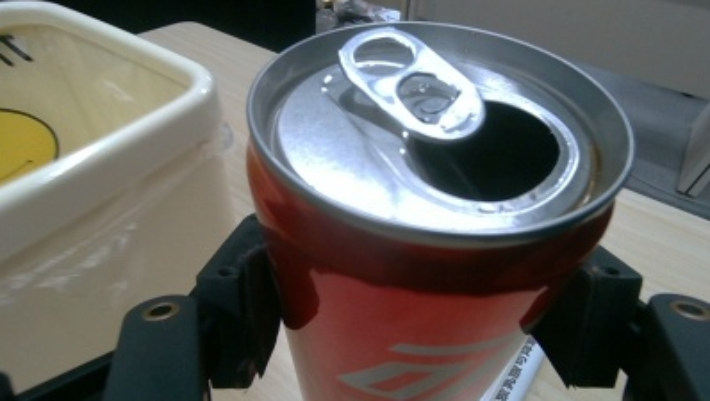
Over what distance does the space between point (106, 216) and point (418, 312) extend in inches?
4.69

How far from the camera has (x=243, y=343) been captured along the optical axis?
7.0cm

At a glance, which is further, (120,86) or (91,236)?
(120,86)

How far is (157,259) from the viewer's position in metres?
0.163

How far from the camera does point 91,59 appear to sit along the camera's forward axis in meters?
0.212

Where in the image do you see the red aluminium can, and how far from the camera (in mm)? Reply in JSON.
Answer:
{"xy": [412, 328], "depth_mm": 63}

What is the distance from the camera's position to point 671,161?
1.480 metres

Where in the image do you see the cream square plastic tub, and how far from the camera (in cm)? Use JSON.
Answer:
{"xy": [118, 104], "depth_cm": 21.8}

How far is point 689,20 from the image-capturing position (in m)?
1.094

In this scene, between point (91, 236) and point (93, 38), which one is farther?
point (93, 38)

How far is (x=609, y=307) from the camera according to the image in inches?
2.65

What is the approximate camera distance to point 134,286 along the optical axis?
158 millimetres

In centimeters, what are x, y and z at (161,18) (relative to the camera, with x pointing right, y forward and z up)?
(-48.8, 98.1, 45.9)

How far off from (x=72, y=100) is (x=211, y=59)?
0.304 metres

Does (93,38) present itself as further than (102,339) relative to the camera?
Yes

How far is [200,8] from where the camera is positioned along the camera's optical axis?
3.477ft

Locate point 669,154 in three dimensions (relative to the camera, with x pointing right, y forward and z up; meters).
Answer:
(1.254, 1.512, 0.185)

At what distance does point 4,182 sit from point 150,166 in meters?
0.155
